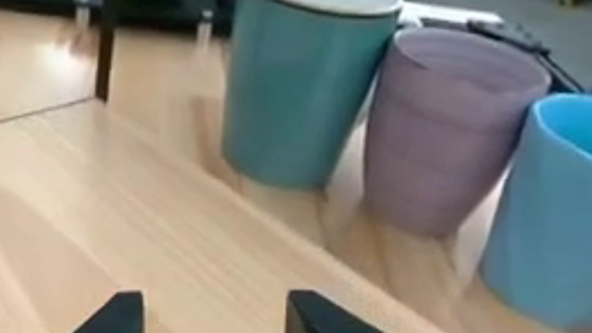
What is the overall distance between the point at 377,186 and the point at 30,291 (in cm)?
23.8

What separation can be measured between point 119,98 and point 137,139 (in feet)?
0.52

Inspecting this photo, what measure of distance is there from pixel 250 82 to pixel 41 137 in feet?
0.44

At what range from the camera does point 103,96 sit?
0.42 m

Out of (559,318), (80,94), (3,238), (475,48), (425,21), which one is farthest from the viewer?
(425,21)

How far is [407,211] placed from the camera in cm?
45.0

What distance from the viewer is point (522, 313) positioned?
1.363 ft

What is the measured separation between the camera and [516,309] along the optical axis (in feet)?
1.37

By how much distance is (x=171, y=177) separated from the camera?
1.192 ft

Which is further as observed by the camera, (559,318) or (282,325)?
(559,318)

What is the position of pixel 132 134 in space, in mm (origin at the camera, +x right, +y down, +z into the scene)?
(-89, -17, 389)

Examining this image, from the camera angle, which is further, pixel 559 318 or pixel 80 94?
pixel 80 94

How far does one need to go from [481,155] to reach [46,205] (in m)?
0.24

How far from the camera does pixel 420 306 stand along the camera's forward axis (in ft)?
1.31

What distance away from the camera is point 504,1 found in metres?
4.02

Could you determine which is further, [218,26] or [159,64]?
[218,26]

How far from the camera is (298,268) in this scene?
32.6cm

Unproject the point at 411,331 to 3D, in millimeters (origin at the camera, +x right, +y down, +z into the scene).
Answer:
(45, 67, 310)

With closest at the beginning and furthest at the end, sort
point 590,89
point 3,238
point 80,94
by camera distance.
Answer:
1. point 3,238
2. point 80,94
3. point 590,89

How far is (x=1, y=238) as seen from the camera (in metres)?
0.29

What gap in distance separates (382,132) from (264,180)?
0.263ft

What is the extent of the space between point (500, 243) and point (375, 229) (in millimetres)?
72

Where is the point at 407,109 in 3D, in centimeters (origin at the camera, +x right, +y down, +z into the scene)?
(5.8, -3.1, 42.0)
